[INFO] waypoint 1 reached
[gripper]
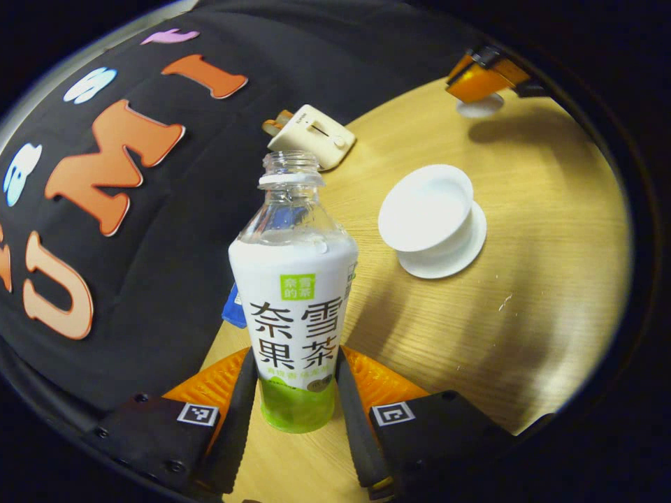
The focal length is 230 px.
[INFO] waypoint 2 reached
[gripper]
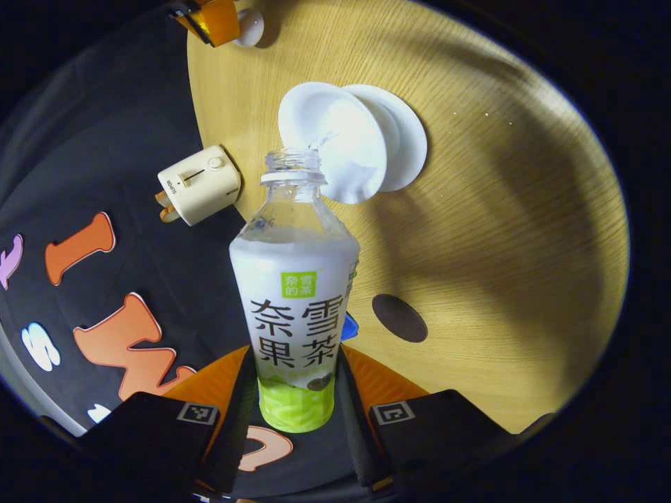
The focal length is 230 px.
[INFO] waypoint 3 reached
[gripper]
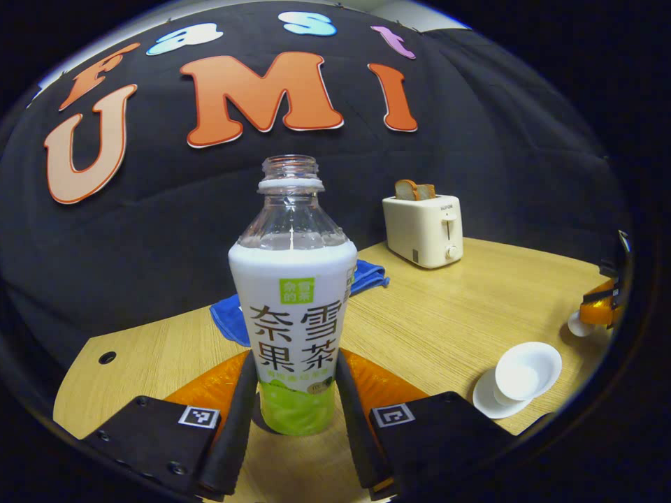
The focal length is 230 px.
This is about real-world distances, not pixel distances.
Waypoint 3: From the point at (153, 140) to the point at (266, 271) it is 394 millimetres.
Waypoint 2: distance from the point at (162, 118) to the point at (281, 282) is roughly 485 millimetres
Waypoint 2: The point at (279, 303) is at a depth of 76 millimetres.
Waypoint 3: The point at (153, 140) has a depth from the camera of 235 millimetres.
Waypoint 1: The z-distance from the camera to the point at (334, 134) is 406 millimetres.
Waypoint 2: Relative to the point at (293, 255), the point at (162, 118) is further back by 191 millimetres.
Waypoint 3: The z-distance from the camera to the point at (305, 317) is 82 millimetres.
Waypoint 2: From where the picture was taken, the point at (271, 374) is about 93 millimetres away.
